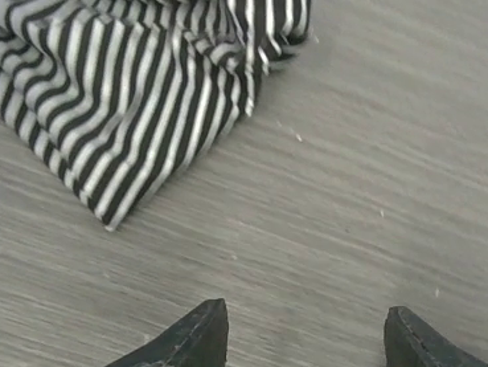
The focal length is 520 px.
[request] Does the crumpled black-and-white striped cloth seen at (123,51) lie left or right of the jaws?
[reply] Left.
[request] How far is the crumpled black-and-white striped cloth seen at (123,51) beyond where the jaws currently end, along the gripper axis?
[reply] 16.6 cm.
